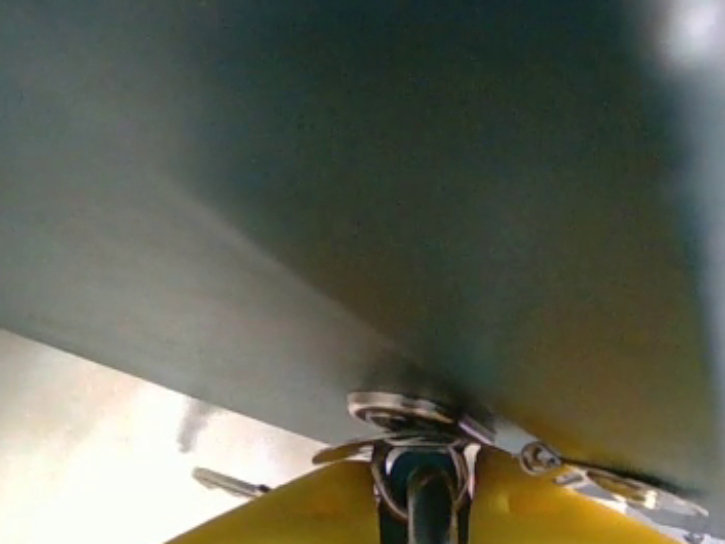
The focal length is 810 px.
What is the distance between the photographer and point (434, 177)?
0.05 meters

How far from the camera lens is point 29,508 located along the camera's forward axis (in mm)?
118

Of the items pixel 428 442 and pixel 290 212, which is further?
pixel 428 442

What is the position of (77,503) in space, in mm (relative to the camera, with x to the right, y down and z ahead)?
(-42, 34, 125)

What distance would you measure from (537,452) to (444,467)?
16 millimetres

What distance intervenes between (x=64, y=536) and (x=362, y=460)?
0.06m

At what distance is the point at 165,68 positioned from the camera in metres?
0.05

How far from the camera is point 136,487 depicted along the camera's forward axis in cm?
13.6

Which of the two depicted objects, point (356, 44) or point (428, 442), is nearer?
point (356, 44)

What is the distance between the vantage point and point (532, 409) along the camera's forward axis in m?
0.08

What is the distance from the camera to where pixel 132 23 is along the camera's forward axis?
4.5 centimetres

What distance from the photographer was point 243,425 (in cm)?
15.7

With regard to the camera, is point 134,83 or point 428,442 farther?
point 428,442

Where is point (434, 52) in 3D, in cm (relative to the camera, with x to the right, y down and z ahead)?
(0.4, -1.1, 4.1)

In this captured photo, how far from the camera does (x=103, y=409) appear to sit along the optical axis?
4.95 inches

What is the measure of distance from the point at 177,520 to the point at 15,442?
0.136 ft

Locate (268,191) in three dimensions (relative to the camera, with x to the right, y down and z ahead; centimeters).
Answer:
(-0.7, -0.6, 5.8)

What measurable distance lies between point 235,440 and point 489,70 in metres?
0.13

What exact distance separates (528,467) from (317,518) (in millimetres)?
24

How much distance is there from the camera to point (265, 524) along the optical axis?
3.05 inches

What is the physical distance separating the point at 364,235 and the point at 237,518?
0.03 m
